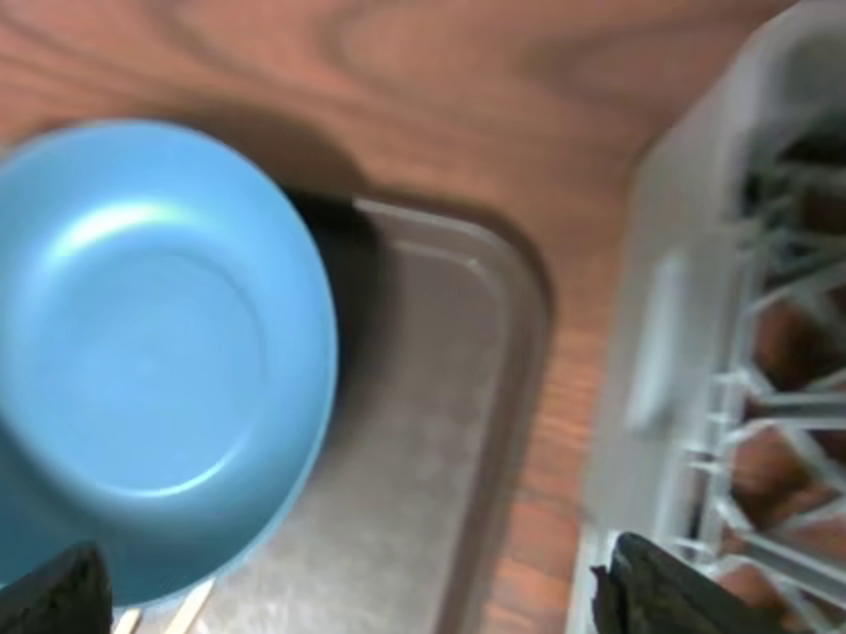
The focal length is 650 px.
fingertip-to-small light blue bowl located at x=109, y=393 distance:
24.2 cm
